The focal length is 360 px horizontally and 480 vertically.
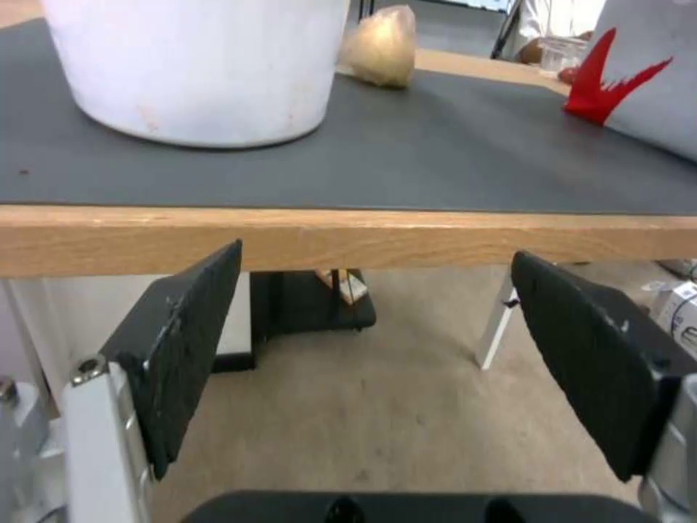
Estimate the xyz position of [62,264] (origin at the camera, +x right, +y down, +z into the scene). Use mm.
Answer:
(-152, 1, 184)

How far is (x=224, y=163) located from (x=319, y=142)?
8.0cm

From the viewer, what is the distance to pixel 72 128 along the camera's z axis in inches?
9.25

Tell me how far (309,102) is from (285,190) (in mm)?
72

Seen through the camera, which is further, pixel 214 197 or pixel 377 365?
pixel 377 365

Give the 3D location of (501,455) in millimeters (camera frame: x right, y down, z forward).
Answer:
(456, 432, 1037)

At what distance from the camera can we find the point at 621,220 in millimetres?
276

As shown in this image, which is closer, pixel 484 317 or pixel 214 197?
pixel 214 197

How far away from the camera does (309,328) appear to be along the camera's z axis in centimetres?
123.2

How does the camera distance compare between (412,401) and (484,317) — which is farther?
(484,317)

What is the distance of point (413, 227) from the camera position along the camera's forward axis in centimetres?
22.6

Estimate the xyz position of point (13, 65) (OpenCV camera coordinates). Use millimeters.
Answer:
(-287, -126, 296)

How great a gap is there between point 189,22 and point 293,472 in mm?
894

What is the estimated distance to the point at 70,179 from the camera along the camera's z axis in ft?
0.637

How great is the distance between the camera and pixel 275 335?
3.996 ft

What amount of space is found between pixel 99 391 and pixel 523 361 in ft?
4.824

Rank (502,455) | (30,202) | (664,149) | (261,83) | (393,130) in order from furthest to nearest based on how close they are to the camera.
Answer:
(502,455)
(664,149)
(393,130)
(261,83)
(30,202)

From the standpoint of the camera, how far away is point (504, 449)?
1054 millimetres

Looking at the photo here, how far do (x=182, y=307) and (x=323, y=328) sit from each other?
46.05 inches

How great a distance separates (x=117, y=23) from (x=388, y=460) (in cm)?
97.1

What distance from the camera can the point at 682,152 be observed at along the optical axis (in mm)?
407

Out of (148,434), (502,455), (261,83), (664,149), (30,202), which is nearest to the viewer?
(148,434)

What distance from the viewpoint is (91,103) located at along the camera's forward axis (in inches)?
9.12
